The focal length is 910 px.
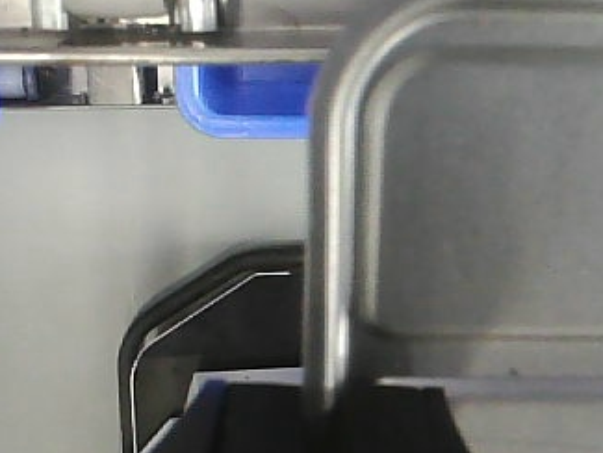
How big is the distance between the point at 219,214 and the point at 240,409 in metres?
0.85

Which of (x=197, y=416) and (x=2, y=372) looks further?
(x=2, y=372)

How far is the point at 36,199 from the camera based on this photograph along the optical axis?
0.95 meters

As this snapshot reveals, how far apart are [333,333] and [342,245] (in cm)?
1.2

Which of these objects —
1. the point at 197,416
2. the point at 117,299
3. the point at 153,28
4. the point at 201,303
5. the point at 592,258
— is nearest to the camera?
the point at 197,416

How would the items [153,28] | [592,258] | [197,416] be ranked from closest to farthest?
1. [197,416]
2. [592,258]
3. [153,28]

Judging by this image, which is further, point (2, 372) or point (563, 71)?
point (2, 372)

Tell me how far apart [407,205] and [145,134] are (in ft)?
2.75

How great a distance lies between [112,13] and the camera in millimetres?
220

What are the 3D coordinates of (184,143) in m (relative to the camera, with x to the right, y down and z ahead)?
(-0.121, -0.085, 0.946)

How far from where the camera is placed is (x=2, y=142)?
0.93m

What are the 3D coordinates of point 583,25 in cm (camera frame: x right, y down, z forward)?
(3.6, -2.6, 11.9)

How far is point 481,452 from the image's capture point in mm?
138

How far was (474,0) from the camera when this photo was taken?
0.12 metres

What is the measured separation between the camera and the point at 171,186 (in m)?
0.96

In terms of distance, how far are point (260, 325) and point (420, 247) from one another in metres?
0.69

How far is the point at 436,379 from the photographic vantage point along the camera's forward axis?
13.4cm

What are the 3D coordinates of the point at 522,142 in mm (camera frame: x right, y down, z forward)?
(30, -12, 126)

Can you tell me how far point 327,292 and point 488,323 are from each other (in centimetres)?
2.7

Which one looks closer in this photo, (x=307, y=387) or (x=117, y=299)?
(x=307, y=387)

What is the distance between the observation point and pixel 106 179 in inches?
37.33

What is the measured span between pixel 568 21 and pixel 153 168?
2.800ft

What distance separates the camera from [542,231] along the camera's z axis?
130mm
